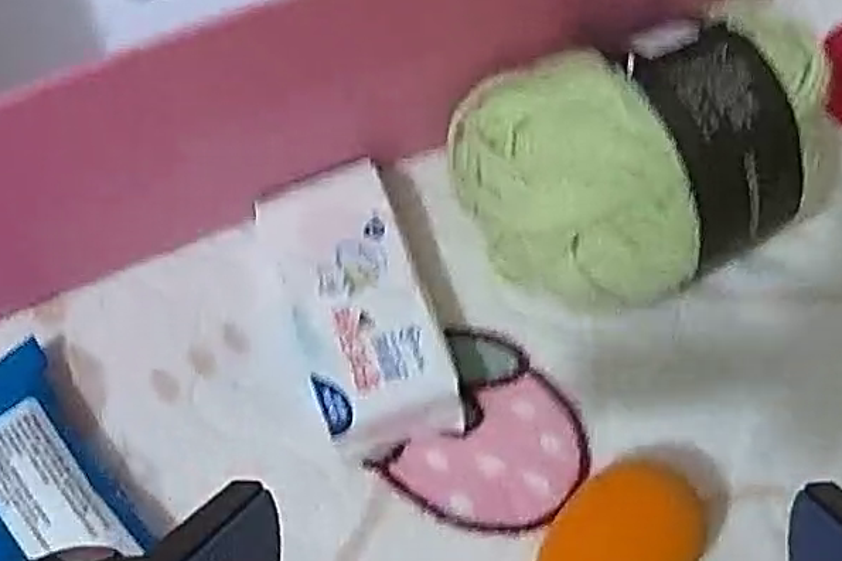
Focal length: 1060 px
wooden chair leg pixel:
no wooden chair leg in this image
distance camera to the orange egg-shaped sponge (metres):
0.28
pink box pixel:
(289, 174)
blue packet in view:
true
